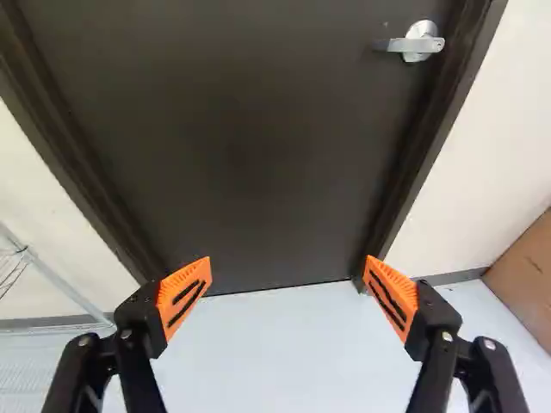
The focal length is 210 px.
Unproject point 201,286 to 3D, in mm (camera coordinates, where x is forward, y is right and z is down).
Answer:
(175, -69, 61)

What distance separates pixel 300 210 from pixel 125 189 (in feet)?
1.846

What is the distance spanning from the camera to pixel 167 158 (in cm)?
58.7

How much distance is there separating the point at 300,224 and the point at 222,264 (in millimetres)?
391

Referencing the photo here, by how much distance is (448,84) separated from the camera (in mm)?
481

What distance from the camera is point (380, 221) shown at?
0.815 meters

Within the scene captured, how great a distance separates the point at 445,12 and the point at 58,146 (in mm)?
938

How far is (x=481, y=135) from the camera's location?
1.847 feet

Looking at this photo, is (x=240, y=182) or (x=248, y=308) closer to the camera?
(x=240, y=182)

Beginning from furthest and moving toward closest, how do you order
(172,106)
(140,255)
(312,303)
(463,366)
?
(312,303)
(140,255)
(172,106)
(463,366)

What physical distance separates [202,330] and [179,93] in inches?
35.22

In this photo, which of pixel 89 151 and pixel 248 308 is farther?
pixel 248 308

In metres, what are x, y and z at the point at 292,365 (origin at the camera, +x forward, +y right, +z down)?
(0.802, 0.038, 0.589)

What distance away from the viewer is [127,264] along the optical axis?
0.717 metres

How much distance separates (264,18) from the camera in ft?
1.358

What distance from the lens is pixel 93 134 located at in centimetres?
51.8

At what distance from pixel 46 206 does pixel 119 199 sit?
7.81 inches

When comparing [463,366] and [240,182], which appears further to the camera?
[240,182]

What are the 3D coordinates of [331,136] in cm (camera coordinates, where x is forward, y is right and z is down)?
(58.9, 13.9, -22.7)

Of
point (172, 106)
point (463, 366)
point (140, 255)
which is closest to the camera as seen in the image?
point (463, 366)

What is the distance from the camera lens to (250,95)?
1.659 ft

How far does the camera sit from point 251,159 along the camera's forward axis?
618 millimetres

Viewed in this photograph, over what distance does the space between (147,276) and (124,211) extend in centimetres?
28.4
